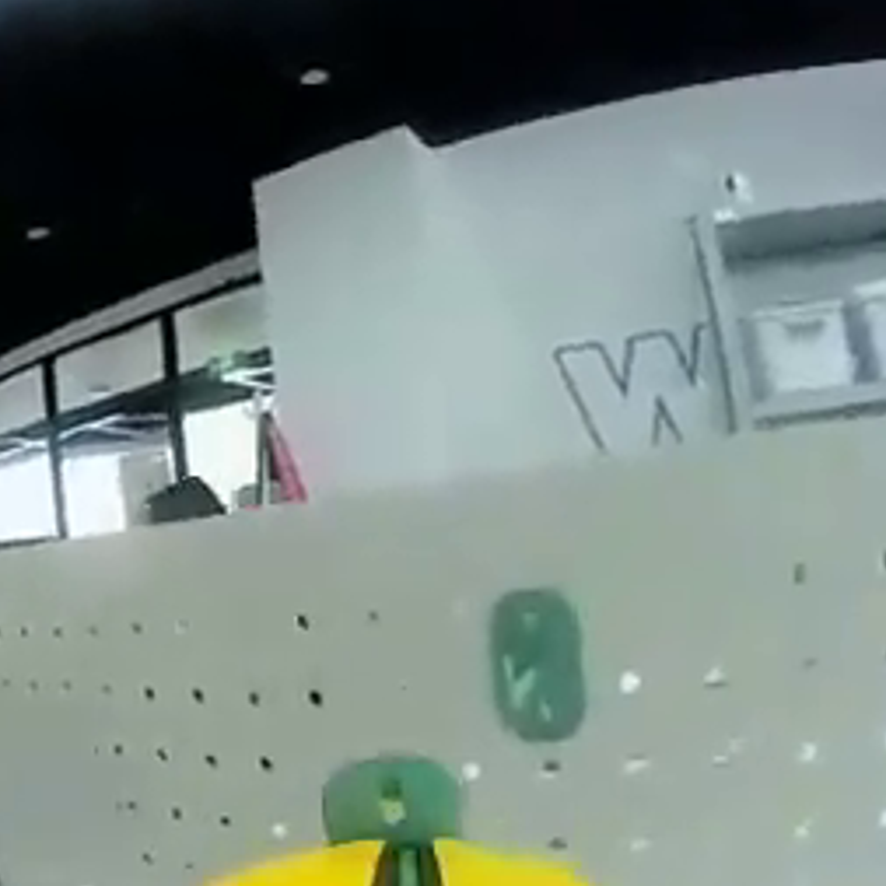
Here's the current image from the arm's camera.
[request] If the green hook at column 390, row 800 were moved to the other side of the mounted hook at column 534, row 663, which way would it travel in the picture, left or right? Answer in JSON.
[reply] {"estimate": "right"}
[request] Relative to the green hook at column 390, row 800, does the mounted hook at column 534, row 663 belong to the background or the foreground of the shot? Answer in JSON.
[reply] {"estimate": "the background"}
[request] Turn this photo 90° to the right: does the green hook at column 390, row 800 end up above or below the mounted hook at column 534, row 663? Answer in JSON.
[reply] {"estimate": "above"}
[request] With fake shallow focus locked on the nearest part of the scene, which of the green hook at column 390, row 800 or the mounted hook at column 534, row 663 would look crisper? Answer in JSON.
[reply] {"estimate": "the green hook"}
